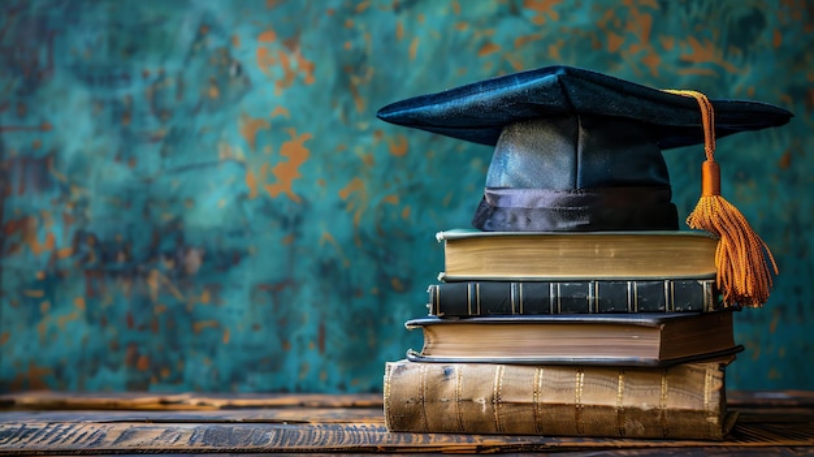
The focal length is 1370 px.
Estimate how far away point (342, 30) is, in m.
1.445
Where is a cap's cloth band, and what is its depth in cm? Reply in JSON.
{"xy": [576, 210], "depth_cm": 110.7}
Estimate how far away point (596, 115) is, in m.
1.112
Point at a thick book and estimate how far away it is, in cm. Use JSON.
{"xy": [558, 400], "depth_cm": 107.5}
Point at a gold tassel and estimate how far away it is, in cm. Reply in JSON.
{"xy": [730, 228], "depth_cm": 109.9}
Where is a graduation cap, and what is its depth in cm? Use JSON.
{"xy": [600, 156], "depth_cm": 111.1}
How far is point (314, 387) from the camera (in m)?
1.432
